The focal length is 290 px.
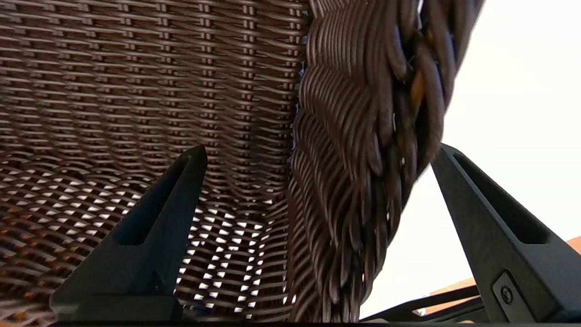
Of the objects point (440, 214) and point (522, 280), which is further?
point (440, 214)

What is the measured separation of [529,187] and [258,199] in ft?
0.636

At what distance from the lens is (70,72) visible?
16.0 centimetres

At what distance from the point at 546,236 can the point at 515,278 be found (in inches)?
0.63

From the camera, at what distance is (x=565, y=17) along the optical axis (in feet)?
0.523

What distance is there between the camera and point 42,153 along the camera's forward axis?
182 mm

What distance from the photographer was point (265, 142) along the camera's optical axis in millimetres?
171

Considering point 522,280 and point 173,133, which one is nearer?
point 522,280

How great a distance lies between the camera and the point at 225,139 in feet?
0.559

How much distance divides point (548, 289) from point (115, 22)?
0.195m

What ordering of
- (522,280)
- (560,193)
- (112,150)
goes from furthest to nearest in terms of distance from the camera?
(560,193)
(112,150)
(522,280)

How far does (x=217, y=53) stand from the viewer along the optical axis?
0.150 metres

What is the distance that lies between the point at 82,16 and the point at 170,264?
0.138 m

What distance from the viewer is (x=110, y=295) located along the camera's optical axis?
0.063 metres

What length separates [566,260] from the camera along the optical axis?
0.072m

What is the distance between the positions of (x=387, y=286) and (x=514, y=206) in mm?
204

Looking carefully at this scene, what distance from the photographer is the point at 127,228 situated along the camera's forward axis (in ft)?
0.267

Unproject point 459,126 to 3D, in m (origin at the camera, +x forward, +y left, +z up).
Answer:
(0.194, -0.112, 0.025)

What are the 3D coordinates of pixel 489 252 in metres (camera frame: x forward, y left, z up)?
(0.086, -0.058, -0.026)

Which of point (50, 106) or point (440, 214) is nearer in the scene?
point (50, 106)

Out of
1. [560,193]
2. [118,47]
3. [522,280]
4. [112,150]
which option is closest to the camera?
[522,280]

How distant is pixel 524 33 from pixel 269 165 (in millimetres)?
164

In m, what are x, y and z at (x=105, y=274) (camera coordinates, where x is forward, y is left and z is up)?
(0.068, 0.044, -0.026)
